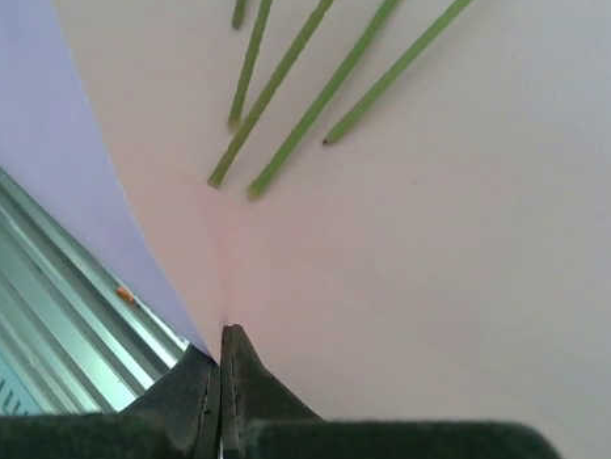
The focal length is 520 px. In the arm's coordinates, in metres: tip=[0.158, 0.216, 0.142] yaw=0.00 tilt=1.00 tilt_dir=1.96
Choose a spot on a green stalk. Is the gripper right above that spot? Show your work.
Green stalk: pixel (258, 186)
Where the gripper would land: (357, 311)
Error right in the image ≈ -0.055 m
Error up in the image ≈ 0.068 m
Image right, in the arm's axes = (cos(yaw), sin(yaw)) = (cos(0.00), sin(0.00)) = (1.000, 0.000)
Image up, in the arm's axes = (-sin(yaw), cos(yaw)) = (0.000, 1.000)
Move = error right · image right + error up · image up = -0.055 · (1.000, 0.000) + 0.068 · (0.000, 1.000) = (-0.055, 0.068) m
Goal = tip + move = (0.158, 0.216) + (-0.055, 0.068) = (0.103, 0.284) m
Distance to move = √((-0.055)² + 0.068²) = 0.087 m
Lined up (within 0.02 m)? 0.087 ≥ 0.02, so no
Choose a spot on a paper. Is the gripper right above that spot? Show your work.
Paper: pixel (442, 265)
Where the gripper would land: (357, 311)
Error right in the image ≈ 0.040 m
Error up in the image ≈ 0.023 m
Image right, in the arm's axes = (cos(yaw), sin(yaw)) = (cos(0.00), sin(0.00)) = (1.000, 0.000)
Image up, in the arm's axes = (-sin(yaw), cos(yaw)) = (0.000, 1.000)
Move = error right · image right + error up · image up = 0.040 · (1.000, 0.000) + 0.023 · (0.000, 1.000) = (0.040, 0.023) m
Goal = tip + move = (0.158, 0.216) + (0.040, 0.023) = (0.198, 0.239) m
Distance to move = √(0.040² + 0.023²) = 0.046 m
Lined up (within 0.02 m)? 0.046 ≥ 0.02, so no
